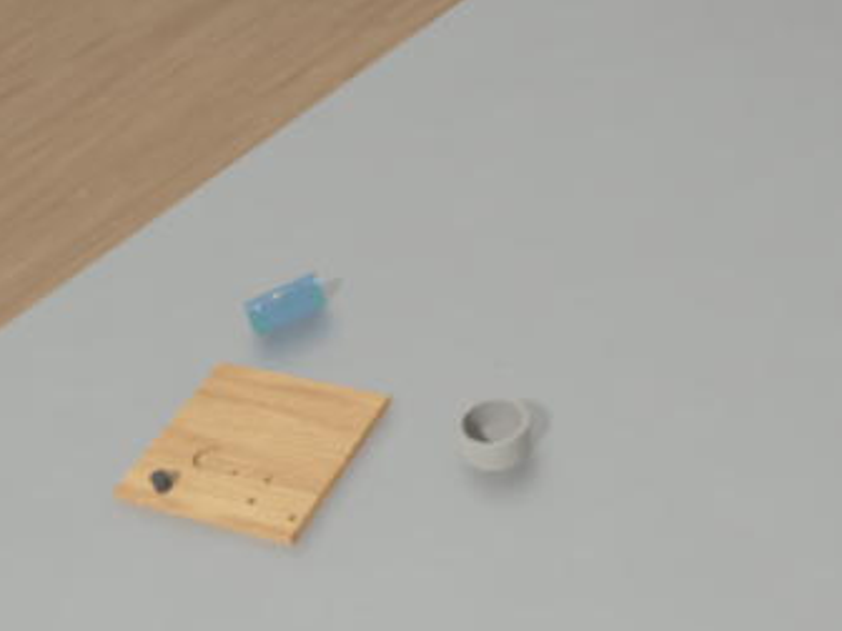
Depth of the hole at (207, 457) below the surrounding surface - 0.005 m
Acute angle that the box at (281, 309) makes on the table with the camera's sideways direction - 27 degrees
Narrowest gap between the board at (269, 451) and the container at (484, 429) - 0.079 m
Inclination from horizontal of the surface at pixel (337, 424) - 0 degrees
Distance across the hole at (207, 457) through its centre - 0.025 m
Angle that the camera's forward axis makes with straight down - 52 degrees
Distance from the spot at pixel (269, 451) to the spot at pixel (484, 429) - 0.173 m
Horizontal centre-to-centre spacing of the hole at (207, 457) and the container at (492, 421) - 0.233 m
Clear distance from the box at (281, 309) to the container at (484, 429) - 0.230 m
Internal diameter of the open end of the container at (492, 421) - 0.047 m
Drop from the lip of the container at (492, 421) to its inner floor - 0.023 m
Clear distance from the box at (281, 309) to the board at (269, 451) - 0.046 m
